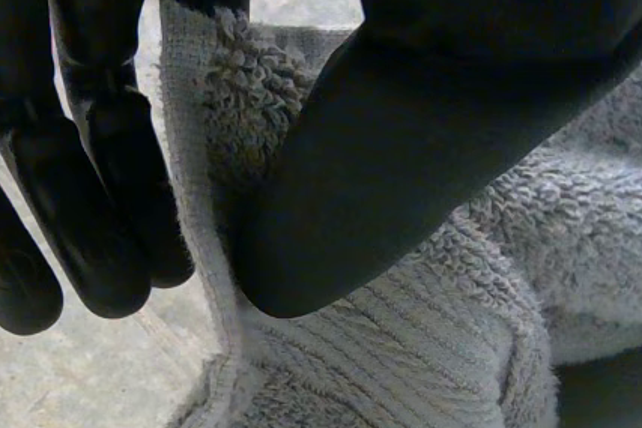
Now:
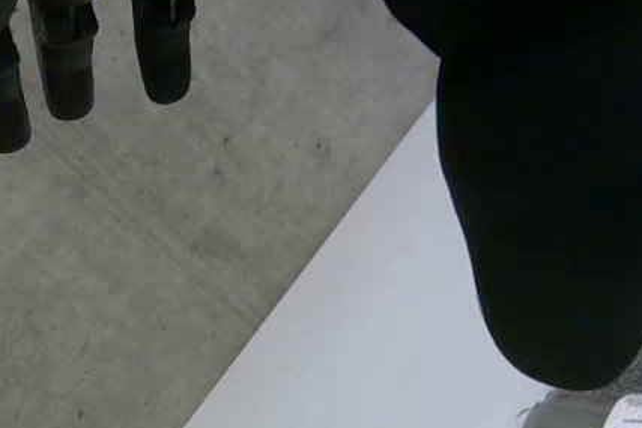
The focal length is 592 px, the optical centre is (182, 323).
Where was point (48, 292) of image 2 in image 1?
[13, 341]
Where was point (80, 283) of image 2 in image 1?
[46, 336]
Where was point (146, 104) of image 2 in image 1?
hidden
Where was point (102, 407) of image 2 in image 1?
out of view
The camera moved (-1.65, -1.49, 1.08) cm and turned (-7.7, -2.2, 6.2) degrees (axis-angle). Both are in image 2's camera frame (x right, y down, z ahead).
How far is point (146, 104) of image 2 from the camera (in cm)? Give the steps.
Match in image 1: hidden, so can't triangulate
Depth ≈ 65.3 cm
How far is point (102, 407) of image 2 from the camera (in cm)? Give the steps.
Match in image 1: out of view, so can't triangulate
Depth ≈ 64.1 cm
